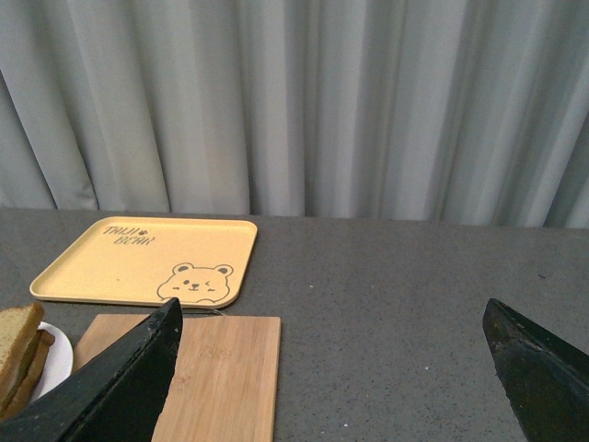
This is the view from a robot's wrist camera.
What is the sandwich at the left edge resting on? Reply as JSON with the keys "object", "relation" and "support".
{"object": "sandwich", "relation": "on", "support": "white plate"}

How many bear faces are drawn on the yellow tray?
There is one bear face on the tray.

How far away from the viewer does point <238, 167> sit, in cm? No need to be exact.
69 centimetres

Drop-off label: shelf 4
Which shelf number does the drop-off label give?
The label gives shelf 4.

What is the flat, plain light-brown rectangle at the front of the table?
A wooden board

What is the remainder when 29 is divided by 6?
Five

